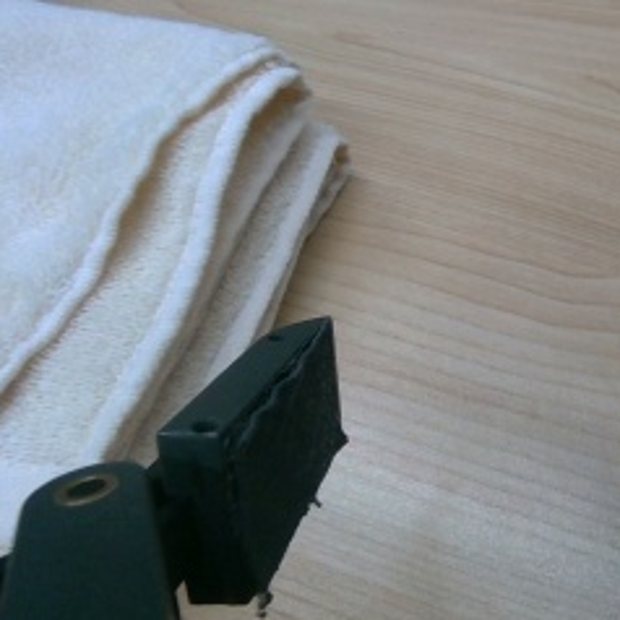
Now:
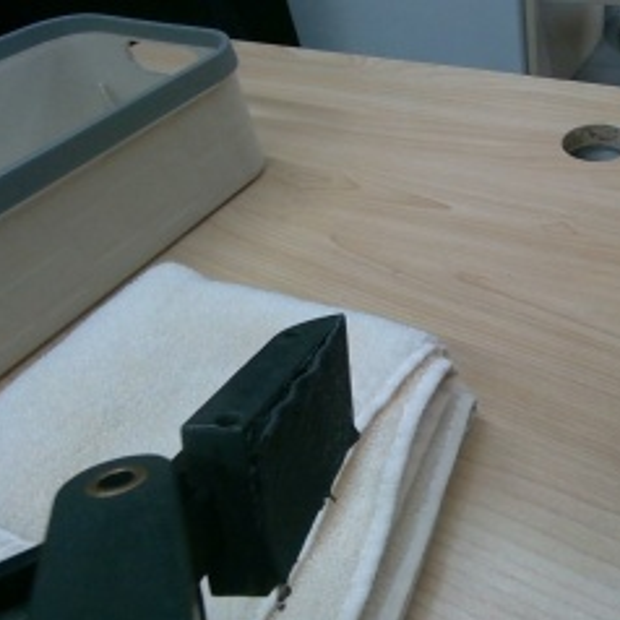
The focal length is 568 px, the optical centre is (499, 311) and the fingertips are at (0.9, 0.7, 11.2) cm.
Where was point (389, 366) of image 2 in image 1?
[208, 67]
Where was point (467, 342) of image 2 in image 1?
[346, 102]
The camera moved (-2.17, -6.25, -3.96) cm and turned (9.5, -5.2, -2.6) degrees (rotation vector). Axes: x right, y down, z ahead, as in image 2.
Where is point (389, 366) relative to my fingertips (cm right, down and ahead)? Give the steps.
Same point in image 1: (208, 67)
Lens distortion: small
Corrected for the turn = (208, 67) rotated by (-9.5, 5.2, 2.6) degrees = (292, 169)
Shift in y = 169 - 366 = -197 px
Pixels from centre = 169 - 311 = -142 px
Depth = (focal length * move down - pixels from centre * move ahead) / shift = (568 * (-6.25) - (-142) * (-3.96)) / (-197) = (-3550 - 562.32) / (-197) = -4112.32 / (-197) = 20.9 cm
Right of the camera = (x - centre x) * depth / focal length = (389 - 499) * 20.9 / 568 = -4.0 cm
Down from the camera = (y - centre y) * depth / focal length = (366 - 311) * 20.9 / 568 = 2.0 cm
Offset = (right, down, depth) - fingertips = (-4.0, 2.0, 20.9) - (0.9, 0.7, 11.2) = (-4.9, 1.3, 9.7) cm
Between the fingers? no
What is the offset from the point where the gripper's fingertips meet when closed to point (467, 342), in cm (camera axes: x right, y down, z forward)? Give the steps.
Same point in image 1: (346, 102)
Lens distortion: small
Corrected for the turn = (346, 102) rotated by (-9.5, 5.2, 2.6) degrees = (413, 201)
Shift in y = 201 - 342 = -141 px
Pixels from centre = 201 - 311 = -110 px
Depth = (focal length * move down - pixels from centre * move ahead) / shift = (568 * (-6.25) - (-110) * (-3.96)) / (-141) = (-3550 - 435.6) / (-141) = -3985.6 / (-141) = 28.3 cm
Right of the camera = (x - centre x) * depth / focal length = (467 - 499) * 28.3 / 568 = -1.6 cm
Down from the camera = (y - centre y) * depth / focal length = (342 - 311) * 28.3 / 568 = 1.5 cm
Offset = (right, down, depth) - fingertips = (-1.6, 1.5, 28.3) - (0.9, 0.7, 11.2) = (-2.5, 0.8, 17.1) cm
Between the fingers? no
